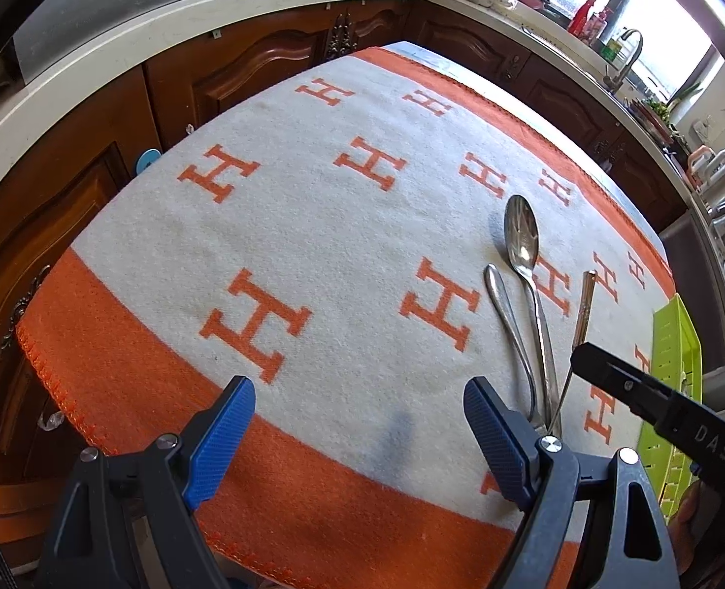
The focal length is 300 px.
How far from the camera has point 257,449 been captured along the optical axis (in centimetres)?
12.2

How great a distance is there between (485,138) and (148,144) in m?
0.36

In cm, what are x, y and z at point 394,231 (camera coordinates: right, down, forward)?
(2.1, -4.0, 19.2)

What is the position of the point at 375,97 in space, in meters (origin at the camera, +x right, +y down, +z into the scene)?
(0.014, -0.202, 0.264)

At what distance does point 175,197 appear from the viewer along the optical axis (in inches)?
6.49

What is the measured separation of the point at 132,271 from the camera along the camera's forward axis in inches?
5.47

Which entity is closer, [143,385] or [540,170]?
[143,385]

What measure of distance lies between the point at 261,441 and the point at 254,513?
0.04 m

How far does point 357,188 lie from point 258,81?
301 mm

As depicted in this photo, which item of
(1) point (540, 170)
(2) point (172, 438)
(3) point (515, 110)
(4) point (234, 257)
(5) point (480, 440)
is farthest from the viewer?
(3) point (515, 110)

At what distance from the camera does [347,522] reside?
0.379 ft

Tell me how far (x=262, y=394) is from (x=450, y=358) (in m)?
0.10

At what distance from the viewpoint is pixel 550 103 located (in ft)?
2.08

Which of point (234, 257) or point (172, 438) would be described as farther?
point (234, 257)

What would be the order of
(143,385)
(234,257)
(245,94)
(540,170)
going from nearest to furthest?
(143,385) → (234,257) → (540,170) → (245,94)

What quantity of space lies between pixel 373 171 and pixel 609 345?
26.1 cm

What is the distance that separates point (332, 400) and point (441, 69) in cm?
48.0

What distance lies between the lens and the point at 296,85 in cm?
24.5

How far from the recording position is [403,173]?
219mm

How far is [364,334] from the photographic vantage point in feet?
0.52

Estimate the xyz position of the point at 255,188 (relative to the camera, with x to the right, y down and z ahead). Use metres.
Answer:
(-0.070, -0.070, 0.181)

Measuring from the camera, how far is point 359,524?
116mm

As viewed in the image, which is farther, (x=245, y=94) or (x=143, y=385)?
(x=245, y=94)
